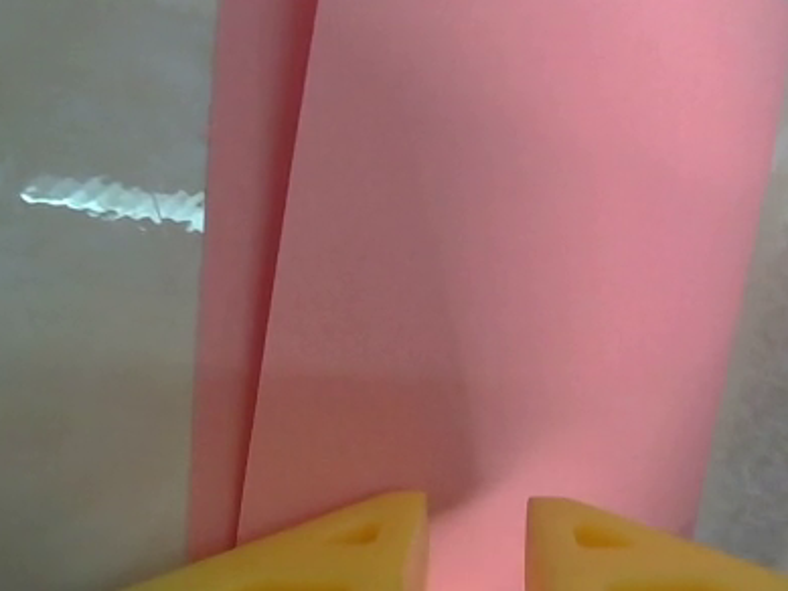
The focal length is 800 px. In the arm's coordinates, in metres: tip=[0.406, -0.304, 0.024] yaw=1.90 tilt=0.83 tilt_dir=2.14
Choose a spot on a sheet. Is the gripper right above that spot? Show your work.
Sheet: pixel (525, 154)
Spot straight below the gripper: (440, 509)
Gap right in the image ≈ 0.015 m
Gap up in the image ≈ 0.043 m
Image right, in the arm's axes = (cos(yaw), sin(yaw)) = (cos(1.90), sin(1.90)) = (-0.323, 0.946)
Image up, in the arm's axes = (-sin(yaw), cos(yaw)) = (-0.946, -0.323)
Move = gap right × image right + gap up × image up = 0.015 × (-0.323, 0.946) + 0.043 × (-0.946, -0.323) = (-0.046, 0.000) m
Target = tip + move = (0.406, -0.304) + (-0.046, 0.000) = (0.360, -0.304) m
Distance to move = √((-0.046)² + 0.000²) = 0.046 m
Lined up (within 0.02 m)? 0.046 ≥ 0.02, so no
